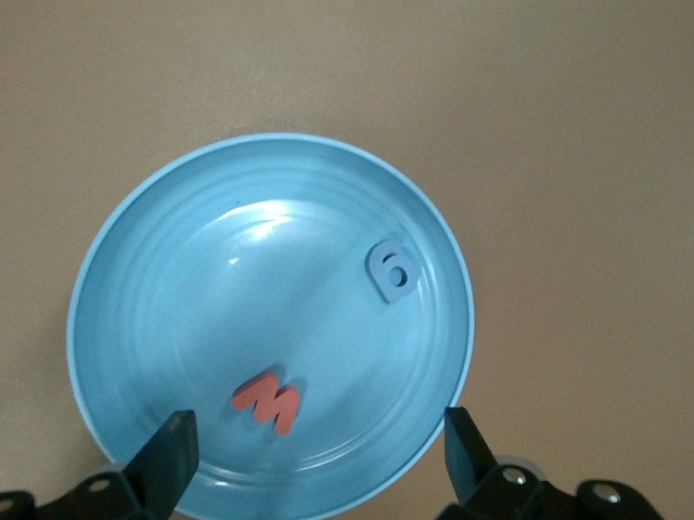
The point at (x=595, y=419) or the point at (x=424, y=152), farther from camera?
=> The point at (x=595, y=419).
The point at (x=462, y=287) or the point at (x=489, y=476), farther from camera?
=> The point at (x=462, y=287).
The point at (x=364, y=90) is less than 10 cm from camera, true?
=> No.
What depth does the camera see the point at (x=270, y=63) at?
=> 21.9 cm.
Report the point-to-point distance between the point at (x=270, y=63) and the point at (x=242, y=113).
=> 3.0 cm.
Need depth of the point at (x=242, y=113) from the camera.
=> 21.8 cm.
